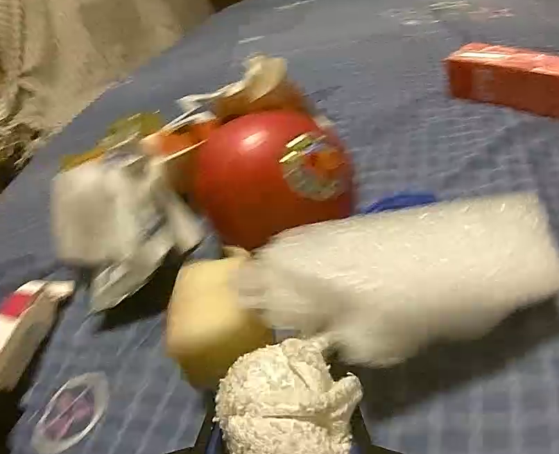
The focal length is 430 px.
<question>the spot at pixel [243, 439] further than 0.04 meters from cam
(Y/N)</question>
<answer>Y</answer>
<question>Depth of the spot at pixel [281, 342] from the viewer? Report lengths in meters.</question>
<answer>About 0.128 meters</answer>
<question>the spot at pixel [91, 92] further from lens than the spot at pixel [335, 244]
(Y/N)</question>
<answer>Y</answer>
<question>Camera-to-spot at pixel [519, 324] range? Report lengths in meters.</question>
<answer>About 0.131 meters</answer>
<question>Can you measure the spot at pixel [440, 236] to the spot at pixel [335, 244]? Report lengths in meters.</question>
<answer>About 0.033 meters</answer>
